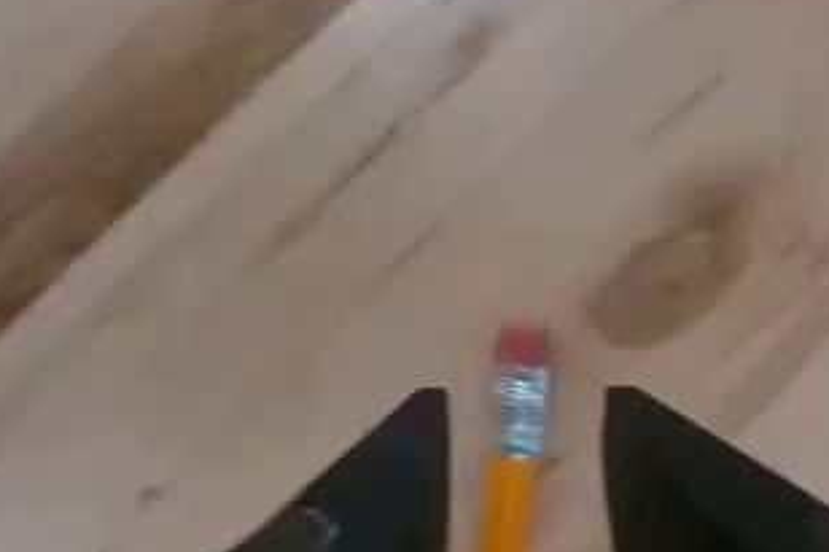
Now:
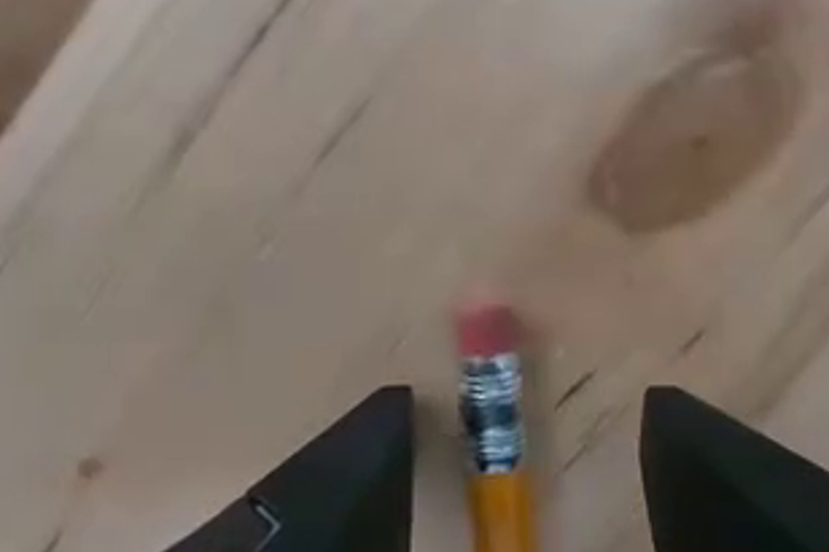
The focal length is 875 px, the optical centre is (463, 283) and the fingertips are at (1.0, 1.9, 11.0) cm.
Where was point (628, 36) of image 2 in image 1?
[634, 203]
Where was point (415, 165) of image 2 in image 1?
[469, 275]
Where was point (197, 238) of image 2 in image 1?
[286, 311]
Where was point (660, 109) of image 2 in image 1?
[647, 260]
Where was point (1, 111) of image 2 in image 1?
[135, 188]
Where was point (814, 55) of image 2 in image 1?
[756, 236]
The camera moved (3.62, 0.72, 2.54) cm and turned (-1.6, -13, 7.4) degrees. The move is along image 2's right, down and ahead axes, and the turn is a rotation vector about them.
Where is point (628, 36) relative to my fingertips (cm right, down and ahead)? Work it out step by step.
In image 1: (634, 203)
Lens distortion: small
Without the rotation = (634, 203) rotated by (1.6, 13, -7.4) degrees = (839, 135)
Disparity in x = 839 - 628 = 211 px
Pixels from centre = 839 - 463 = 376 px
Depth = (focal length * move right - pixels from centre * move ahead) / disparity = (875 * 3.62 - 376 * 2.54) / 211 = (3167.5 - 955.04) / 211 = 2212.46 / 211 = 10.5 cm
Right of the camera = (x - centre x) * depth / focal length = (628 - 463) * 10.5 / 875 = 2.0 cm
Down from the camera = (y - centre y) * depth / focal length = (36 - 283) * 10.5 / 875 = -3.0 cm
From the fingertips = (right, down, depth) - fingertips = (2.0, -3.0, 10.5) - (1.0, 1.9, 11.0) = (1.0, -4.9, -0.5) cm
Between the fingers? no
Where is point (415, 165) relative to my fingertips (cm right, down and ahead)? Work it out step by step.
In image 1: (469, 275)
Lens distortion: small
Without the rotation = (469, 275) rotated by (1.6, 13, -7.4) degrees = (668, 236)
Disparity in x = 668 - 415 = 253 px
Pixels from centre = 668 - 463 = 205 px
Depth = (focal length * move right - pixels from centre * move ahead) / disparity = (875 * 3.62 - 205 * 2.54) / 253 = (3167.5 - 520.7) / 253 = 2646.8 / 253 = 10.5 cm
Right of the camera = (x - centre x) * depth / focal length = (415 - 463) * 10.5 / 875 = -0.6 cm
Down from the camera = (y - centre y) * depth / focal length = (165 - 283) * 10.5 / 875 = -1.4 cm
From the fingertips = (right, down, depth) - fingertips = (-0.6, -1.4, 10.5) - (1.0, 1.9, 11.0) = (-1.6, -3.3, -0.5) cm
Between the fingers? no
